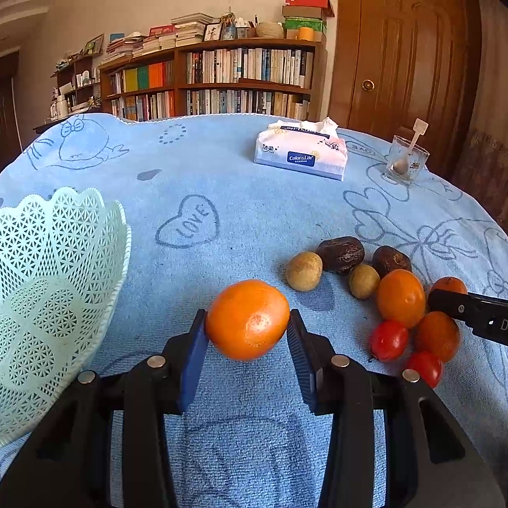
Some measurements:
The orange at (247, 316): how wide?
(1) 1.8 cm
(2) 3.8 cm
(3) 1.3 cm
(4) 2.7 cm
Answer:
(2) 3.8 cm
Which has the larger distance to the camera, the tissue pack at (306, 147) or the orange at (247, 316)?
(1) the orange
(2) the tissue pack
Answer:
(2) the tissue pack
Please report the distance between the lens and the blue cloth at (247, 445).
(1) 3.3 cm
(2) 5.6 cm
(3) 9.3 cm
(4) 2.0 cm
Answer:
(3) 9.3 cm
